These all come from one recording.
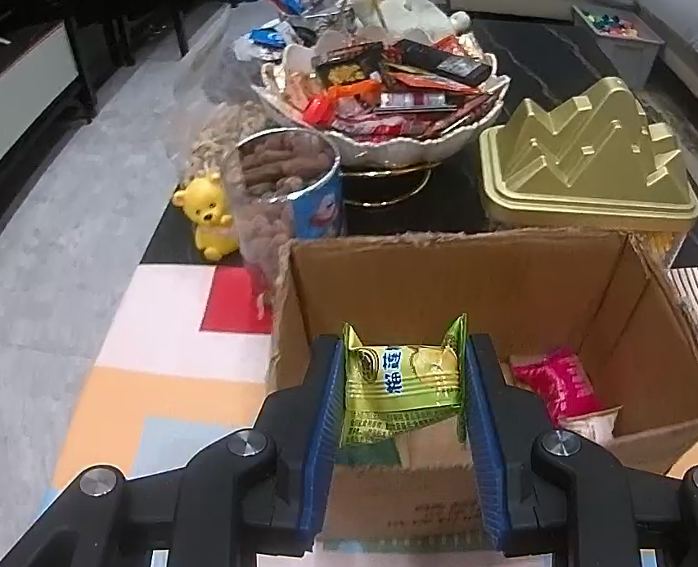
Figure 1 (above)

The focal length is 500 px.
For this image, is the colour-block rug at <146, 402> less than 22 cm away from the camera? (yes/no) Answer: No.
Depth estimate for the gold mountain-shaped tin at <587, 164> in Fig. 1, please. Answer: Roughly 37 cm.
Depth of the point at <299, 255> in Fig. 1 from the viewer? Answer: Roughly 31 cm.
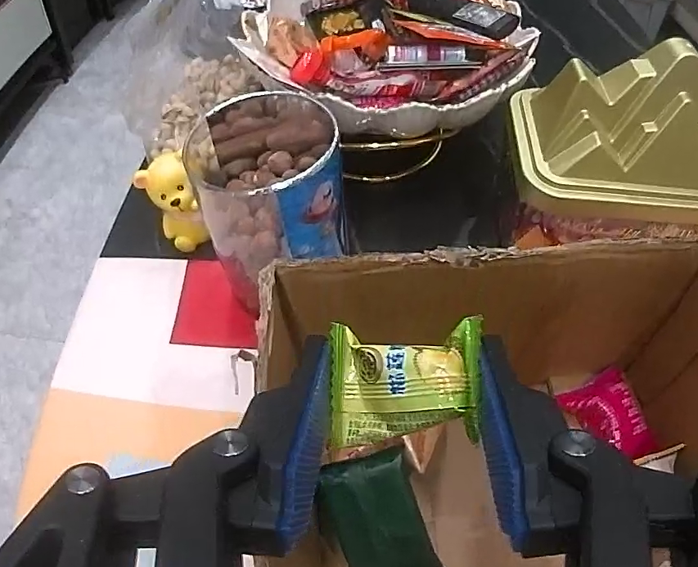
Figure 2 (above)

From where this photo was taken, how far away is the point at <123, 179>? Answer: Roughly 110 cm.
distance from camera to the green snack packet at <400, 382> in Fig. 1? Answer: Roughly 11 cm.
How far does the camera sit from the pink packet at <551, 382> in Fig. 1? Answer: Roughly 35 cm.
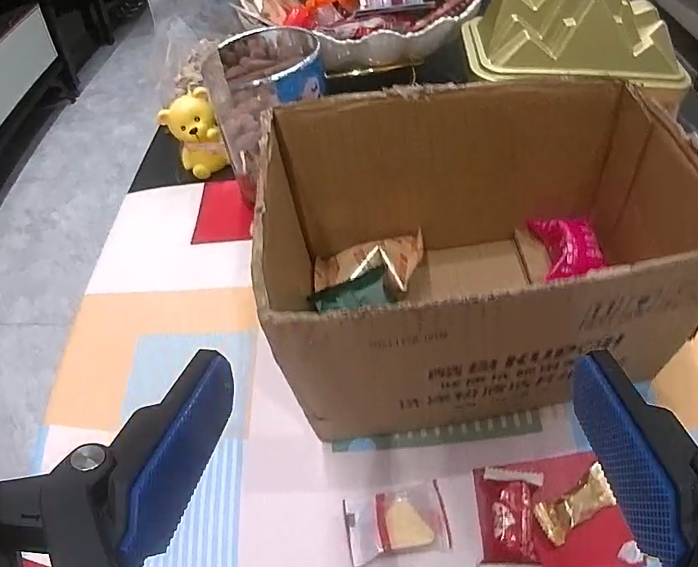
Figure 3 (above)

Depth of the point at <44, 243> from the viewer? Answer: Roughly 109 cm.
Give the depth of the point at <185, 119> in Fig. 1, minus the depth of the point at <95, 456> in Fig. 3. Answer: 41 cm.
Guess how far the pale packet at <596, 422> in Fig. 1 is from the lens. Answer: Roughly 32 cm.
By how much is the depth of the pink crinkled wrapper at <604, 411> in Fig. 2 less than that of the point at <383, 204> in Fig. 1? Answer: 29 cm.
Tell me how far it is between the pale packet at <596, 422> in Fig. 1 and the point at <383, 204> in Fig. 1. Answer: Roughly 34 cm.
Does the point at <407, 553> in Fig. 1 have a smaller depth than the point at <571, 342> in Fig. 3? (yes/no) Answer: No.
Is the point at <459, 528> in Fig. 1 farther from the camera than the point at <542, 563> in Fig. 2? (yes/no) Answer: Yes.
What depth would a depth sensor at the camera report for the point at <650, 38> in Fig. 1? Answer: Roughly 135 cm.
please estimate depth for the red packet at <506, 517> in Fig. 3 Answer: Roughly 25 cm.
